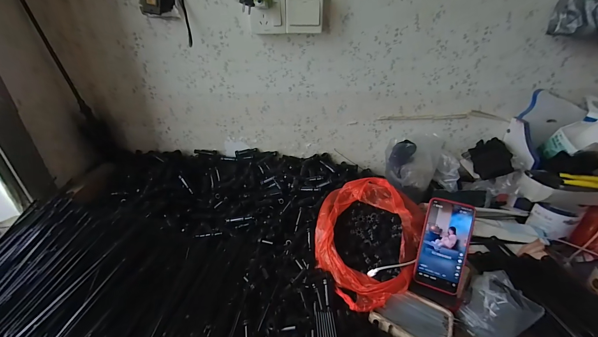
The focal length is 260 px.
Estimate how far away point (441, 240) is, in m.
0.49
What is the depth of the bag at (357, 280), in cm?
57.5
